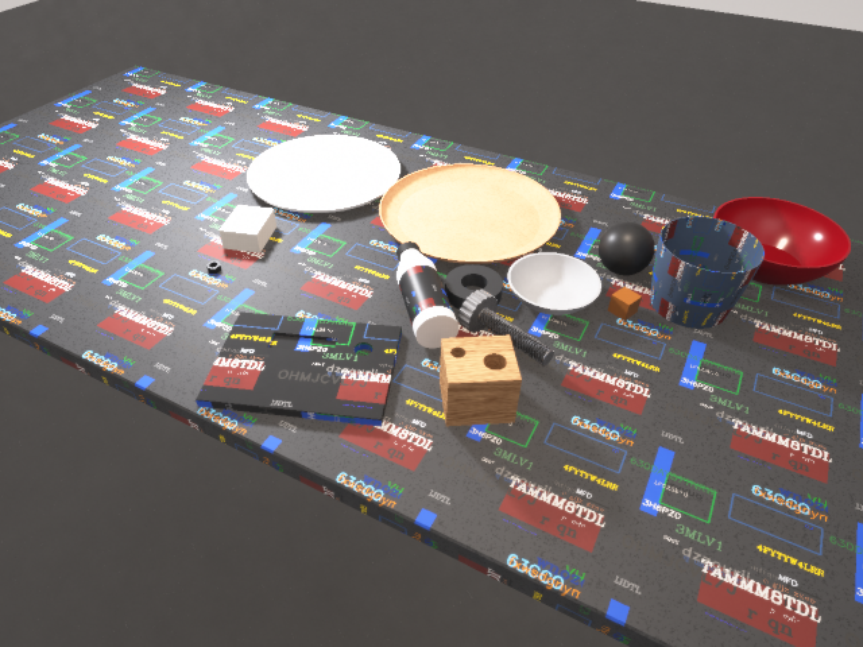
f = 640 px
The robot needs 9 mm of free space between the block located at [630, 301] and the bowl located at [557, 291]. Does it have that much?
Yes.
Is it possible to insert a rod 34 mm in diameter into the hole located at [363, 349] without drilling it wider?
No.
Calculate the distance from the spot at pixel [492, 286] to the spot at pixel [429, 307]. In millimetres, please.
111 mm.
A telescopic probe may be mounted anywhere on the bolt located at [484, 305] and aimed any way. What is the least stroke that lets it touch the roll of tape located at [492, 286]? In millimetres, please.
5 mm.
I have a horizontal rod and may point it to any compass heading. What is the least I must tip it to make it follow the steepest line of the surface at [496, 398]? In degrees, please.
90 degrees.
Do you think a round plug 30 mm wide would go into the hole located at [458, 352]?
No.
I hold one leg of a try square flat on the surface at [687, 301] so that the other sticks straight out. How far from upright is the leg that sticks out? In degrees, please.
82 degrees.
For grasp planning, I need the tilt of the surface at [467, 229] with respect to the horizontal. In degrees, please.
0 degrees.
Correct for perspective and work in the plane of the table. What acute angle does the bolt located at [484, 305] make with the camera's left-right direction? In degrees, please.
46 degrees.
